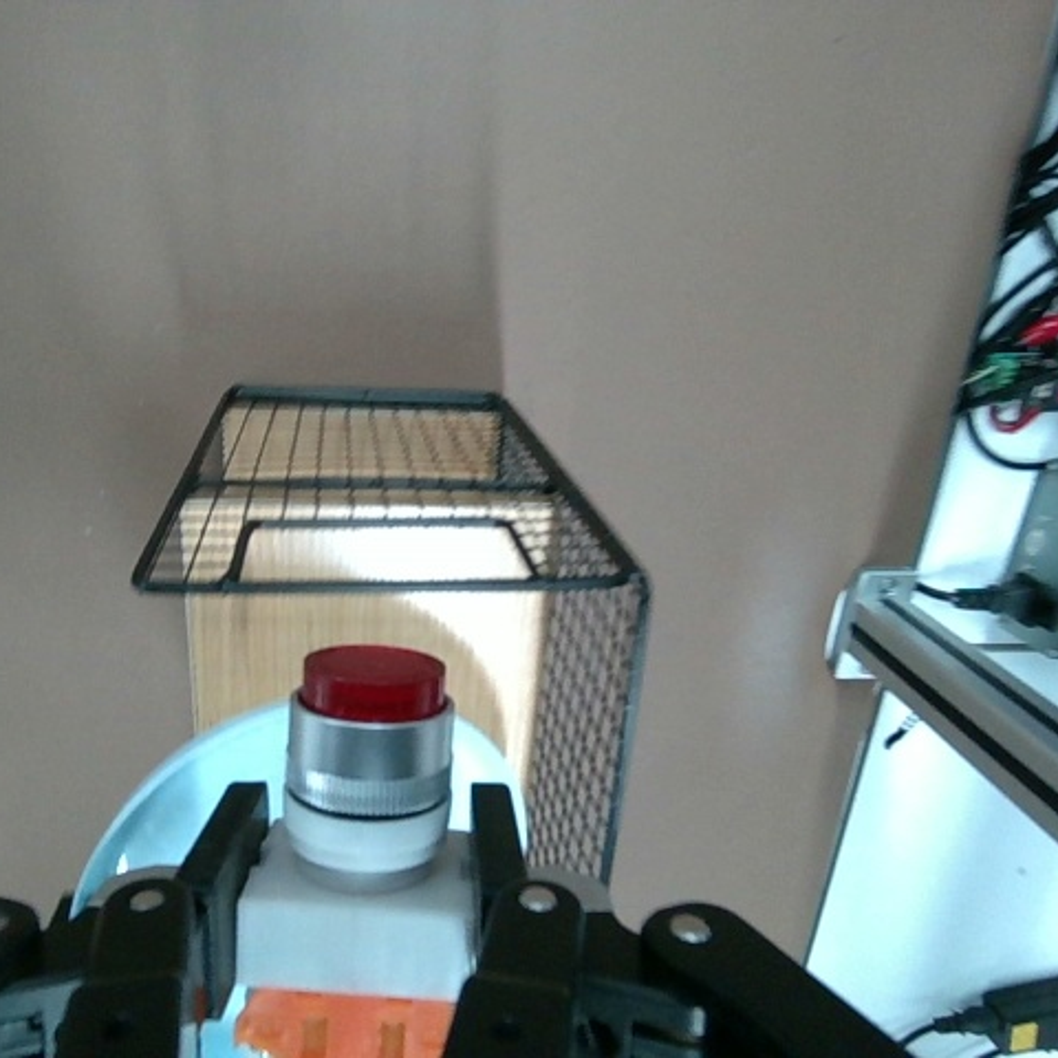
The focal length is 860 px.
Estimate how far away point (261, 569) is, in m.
0.348
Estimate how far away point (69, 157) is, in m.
0.426
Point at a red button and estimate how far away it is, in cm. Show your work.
Location: (371, 684)
Endpoints: (305, 684), (444, 684)
Apparent size = 444 - 305 = 139 px
True size ≈ 2.3 cm
Depth = focal length · true size / apparent size = 860 · 2.3 / 139 = 14.2 cm
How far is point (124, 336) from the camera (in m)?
0.459
